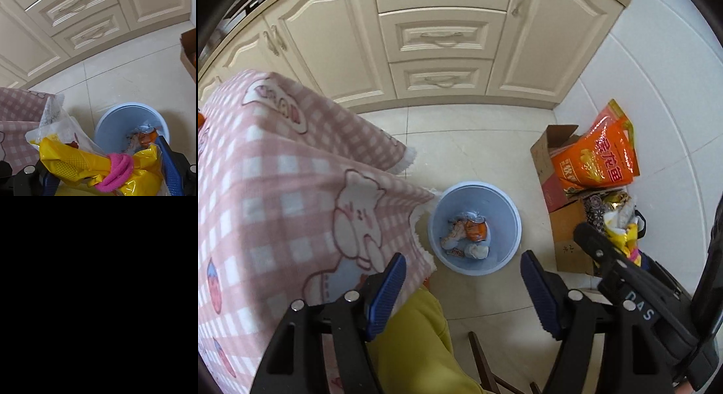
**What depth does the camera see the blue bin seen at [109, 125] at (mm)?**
565 mm

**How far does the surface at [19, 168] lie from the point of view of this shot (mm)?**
227 mm

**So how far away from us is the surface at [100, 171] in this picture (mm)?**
82 mm

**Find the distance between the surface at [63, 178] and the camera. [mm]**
79 mm

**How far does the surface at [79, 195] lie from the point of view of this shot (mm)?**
337 mm

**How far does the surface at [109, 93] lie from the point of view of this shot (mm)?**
857 mm

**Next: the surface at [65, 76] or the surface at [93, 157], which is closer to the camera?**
the surface at [93, 157]

